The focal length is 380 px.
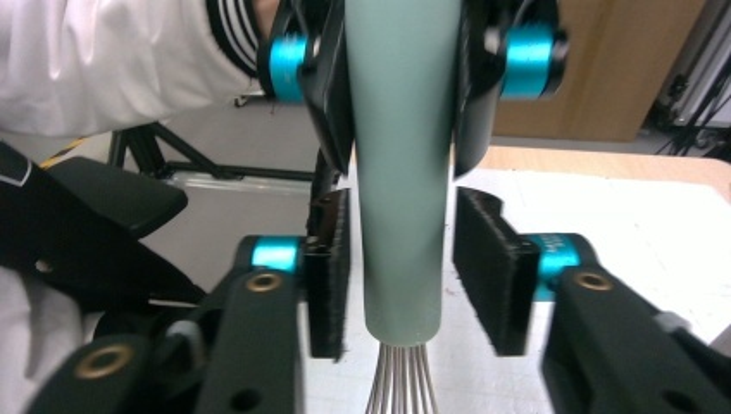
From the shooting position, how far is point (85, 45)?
0.909 feet

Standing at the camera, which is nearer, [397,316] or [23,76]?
[397,316]

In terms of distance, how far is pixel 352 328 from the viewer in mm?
343

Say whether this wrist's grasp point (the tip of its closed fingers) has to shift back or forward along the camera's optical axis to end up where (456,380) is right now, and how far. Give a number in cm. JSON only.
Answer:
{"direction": "forward", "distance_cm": 19.2}

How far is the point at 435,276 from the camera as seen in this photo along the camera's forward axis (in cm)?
9.4

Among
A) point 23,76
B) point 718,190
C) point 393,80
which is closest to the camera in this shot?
point 393,80

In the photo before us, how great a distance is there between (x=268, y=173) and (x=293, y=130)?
42.9 centimetres

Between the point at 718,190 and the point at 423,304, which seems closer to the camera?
the point at 423,304

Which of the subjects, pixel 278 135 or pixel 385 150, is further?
pixel 278 135

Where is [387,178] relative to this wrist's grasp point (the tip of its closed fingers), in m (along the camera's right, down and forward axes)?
(-0.004, -0.012, -0.035)

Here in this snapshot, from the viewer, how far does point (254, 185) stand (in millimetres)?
1623

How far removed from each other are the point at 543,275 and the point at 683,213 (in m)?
0.525

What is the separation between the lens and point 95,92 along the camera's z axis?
0.984 ft

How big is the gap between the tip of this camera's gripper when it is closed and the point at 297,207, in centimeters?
141.4

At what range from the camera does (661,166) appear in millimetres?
540

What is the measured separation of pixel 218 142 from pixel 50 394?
2.022 meters

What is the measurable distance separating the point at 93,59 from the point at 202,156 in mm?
1461

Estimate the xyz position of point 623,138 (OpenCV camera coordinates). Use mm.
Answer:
(1326, -347, 1908)

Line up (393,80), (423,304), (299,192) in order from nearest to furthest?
1. (393,80)
2. (423,304)
3. (299,192)

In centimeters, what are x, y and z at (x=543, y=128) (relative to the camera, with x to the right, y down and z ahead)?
(94.5, -41.2, 197.0)

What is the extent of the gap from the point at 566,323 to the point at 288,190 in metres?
1.567

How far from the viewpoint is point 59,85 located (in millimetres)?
296

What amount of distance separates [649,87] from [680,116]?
0.198 meters

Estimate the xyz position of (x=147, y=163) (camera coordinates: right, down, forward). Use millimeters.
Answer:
(-918, -184, 1573)

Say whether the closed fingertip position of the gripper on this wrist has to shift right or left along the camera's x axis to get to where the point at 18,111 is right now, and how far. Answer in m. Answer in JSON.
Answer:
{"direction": "left", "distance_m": 0.296}

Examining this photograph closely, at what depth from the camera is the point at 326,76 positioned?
75 millimetres

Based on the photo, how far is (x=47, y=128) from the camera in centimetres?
32.4
